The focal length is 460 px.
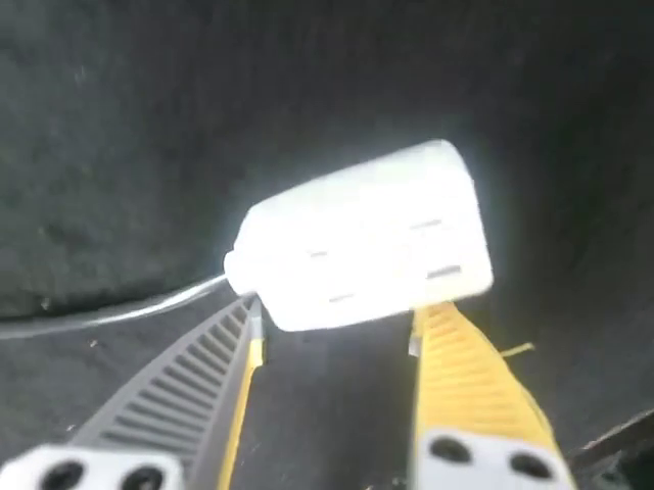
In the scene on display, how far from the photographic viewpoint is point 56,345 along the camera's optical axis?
138 millimetres

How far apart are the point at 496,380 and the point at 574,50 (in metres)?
0.073

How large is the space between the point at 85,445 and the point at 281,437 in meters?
0.097

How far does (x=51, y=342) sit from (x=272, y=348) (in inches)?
2.55

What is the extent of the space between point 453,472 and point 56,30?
11.1 cm

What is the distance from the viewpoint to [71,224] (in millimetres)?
119

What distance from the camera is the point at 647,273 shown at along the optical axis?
13.3cm

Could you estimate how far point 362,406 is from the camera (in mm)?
156

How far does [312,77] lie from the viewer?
10.3cm

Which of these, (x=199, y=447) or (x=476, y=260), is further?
(x=476, y=260)

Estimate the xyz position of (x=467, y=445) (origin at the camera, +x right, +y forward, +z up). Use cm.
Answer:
(2.4, 7.4, -3.3)

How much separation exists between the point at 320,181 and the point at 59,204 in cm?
6.5

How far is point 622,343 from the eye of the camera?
5.74 inches

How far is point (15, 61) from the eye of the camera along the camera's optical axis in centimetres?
9.9

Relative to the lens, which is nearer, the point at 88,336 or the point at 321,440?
the point at 88,336

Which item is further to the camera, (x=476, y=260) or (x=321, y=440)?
(x=321, y=440)

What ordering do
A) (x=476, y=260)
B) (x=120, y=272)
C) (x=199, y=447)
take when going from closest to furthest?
(x=199, y=447), (x=476, y=260), (x=120, y=272)

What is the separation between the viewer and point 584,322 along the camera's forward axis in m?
0.141

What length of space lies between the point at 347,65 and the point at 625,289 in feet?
0.341

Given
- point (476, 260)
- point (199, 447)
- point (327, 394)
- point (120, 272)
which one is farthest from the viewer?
point (327, 394)

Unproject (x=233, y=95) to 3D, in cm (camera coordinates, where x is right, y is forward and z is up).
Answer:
(-1.8, 10.5, 3.2)

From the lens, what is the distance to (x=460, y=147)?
0.112m

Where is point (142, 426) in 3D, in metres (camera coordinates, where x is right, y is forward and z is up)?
(-0.030, 0.081, -0.033)
